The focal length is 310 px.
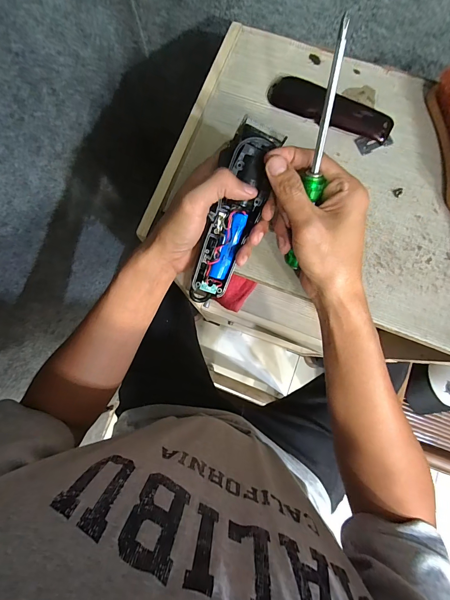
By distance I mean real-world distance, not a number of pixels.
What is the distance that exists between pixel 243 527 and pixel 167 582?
0.290ft

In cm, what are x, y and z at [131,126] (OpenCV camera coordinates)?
(-19.8, -37.0, 65.5)

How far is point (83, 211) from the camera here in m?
0.579

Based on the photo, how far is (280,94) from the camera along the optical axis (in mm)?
371

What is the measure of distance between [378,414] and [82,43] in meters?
0.628

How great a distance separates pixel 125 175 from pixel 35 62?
30.2cm

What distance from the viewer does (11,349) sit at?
0.516 m

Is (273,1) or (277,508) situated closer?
(277,508)

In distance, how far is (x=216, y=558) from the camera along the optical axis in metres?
0.212

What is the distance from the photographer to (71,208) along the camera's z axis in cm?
54.4

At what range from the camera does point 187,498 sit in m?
0.256

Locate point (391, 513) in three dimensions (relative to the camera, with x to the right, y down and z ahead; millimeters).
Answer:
(165, 212, 306)

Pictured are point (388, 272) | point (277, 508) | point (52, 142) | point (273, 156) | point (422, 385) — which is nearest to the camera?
point (273, 156)

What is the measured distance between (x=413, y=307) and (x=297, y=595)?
0.894 feet

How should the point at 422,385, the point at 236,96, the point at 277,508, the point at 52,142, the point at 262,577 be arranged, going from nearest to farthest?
the point at 262,577 < the point at 277,508 < the point at 236,96 < the point at 52,142 < the point at 422,385

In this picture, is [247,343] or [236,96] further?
[247,343]

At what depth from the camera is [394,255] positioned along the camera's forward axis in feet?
1.107

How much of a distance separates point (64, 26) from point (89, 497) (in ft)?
1.841

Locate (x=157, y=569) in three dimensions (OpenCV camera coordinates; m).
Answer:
(-0.041, 0.166, 0.190)

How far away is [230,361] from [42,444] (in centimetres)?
89.7

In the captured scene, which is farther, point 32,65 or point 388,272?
point 32,65

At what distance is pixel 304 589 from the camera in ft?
0.711

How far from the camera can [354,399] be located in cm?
30.6
